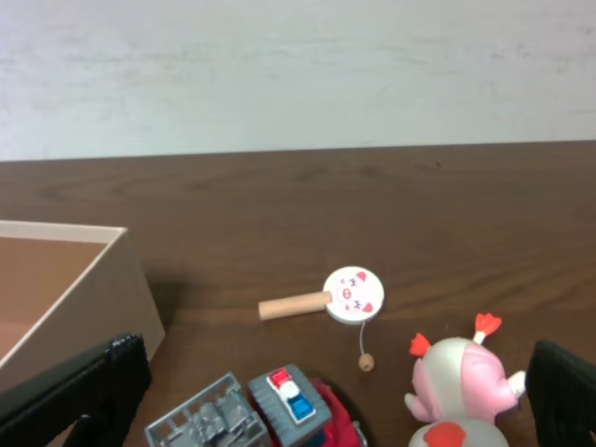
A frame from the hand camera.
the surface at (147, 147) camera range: 62.0 centimeters
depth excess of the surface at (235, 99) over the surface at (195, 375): 28.5 centimeters
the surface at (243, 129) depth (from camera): 60.1 centimeters
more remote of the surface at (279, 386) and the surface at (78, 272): The surface at (78, 272)
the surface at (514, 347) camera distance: 28.9 centimeters
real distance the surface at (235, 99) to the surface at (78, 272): 36.0 centimeters
